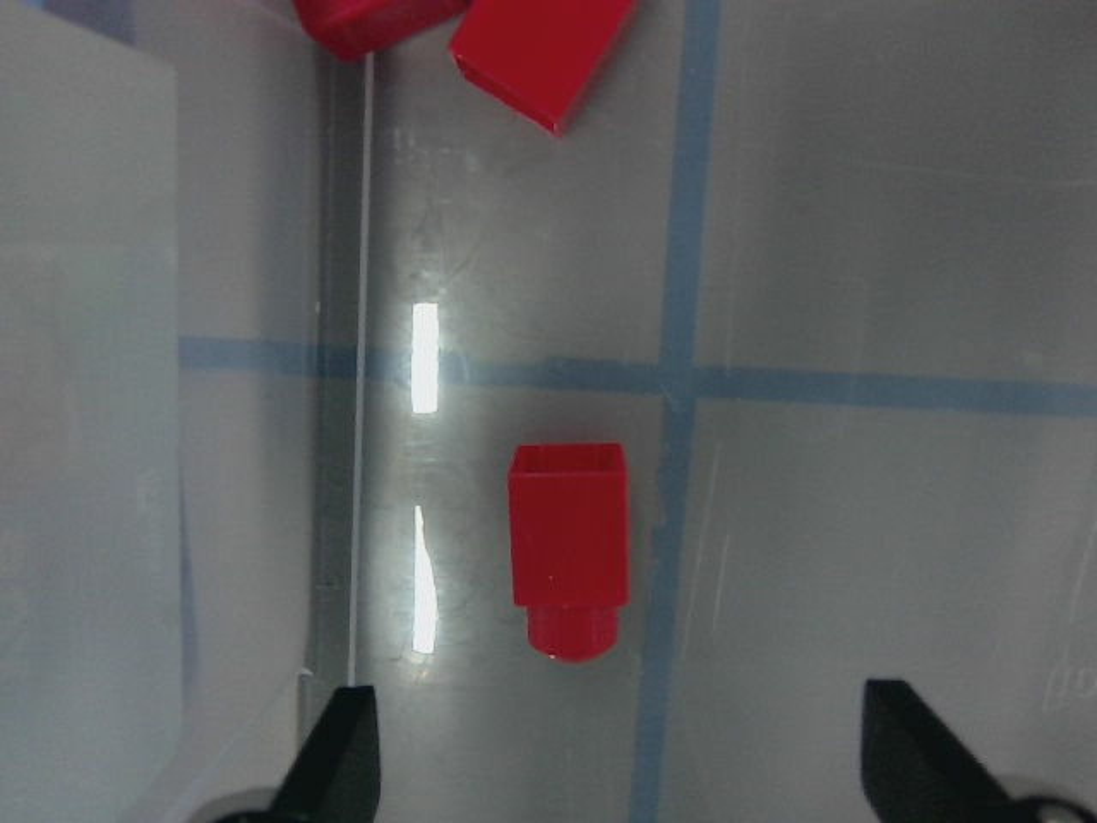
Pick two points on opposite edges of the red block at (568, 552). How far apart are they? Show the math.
Real span ~ 3.0 cm
Edges: (511, 554), (627, 551)
Apparent span = sqrt((627 - 511)**2 + (554 - 551)**2) = 116 px
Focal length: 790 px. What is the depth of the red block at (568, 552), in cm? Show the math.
Depth = focal length * real span / apparent span = 790 * 3.0 / 116 = 20.4 cm
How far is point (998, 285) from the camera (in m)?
0.226
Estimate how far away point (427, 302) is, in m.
0.229
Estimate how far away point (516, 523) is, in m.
0.203
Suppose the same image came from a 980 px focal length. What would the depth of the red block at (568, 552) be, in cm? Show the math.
Depth = focal length * real span / apparent span = 980 * 3.0 / 116 = 25.3 cm
